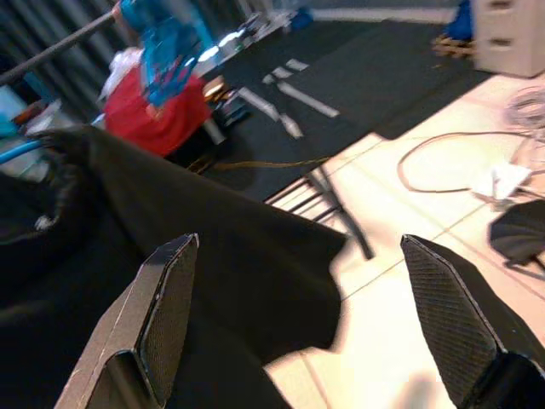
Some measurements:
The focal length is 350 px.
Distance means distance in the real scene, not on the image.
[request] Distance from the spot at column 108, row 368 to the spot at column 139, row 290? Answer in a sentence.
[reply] As the crow flies, the spot at column 139, row 290 to the spot at column 108, row 368 is 1.9 cm.
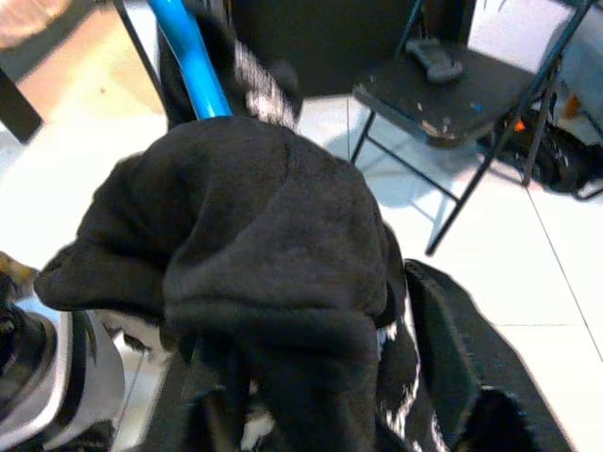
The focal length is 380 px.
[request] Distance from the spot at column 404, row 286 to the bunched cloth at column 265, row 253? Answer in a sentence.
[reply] As the crow flies, the bunched cloth at column 265, row 253 to the spot at column 404, row 286 is 4.2 cm.
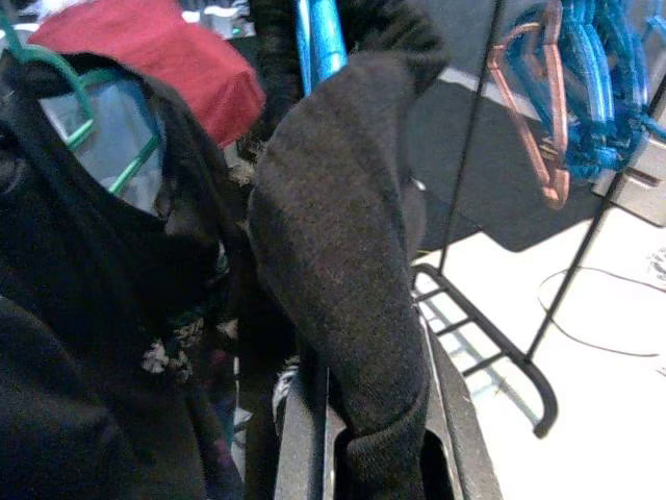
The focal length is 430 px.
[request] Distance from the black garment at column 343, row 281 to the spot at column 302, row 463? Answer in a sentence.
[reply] As the crow flies, the spot at column 302, row 463 to the black garment at column 343, row 281 is 2.8 cm.
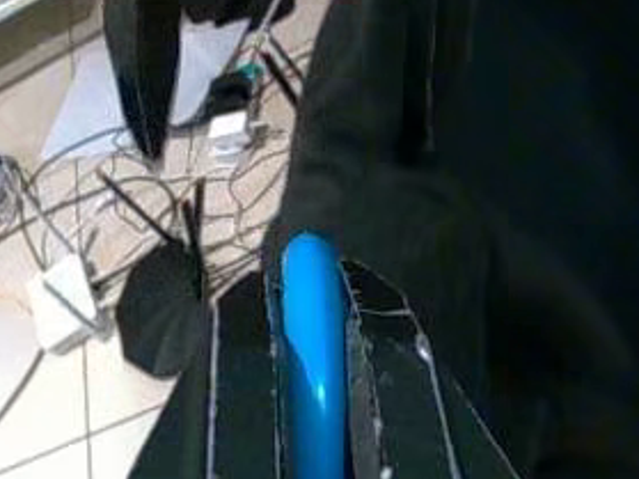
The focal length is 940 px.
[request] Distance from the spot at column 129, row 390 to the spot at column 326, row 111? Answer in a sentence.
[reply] As the crow flies, the spot at column 326, row 111 to the spot at column 129, row 390 is 104.4 cm.
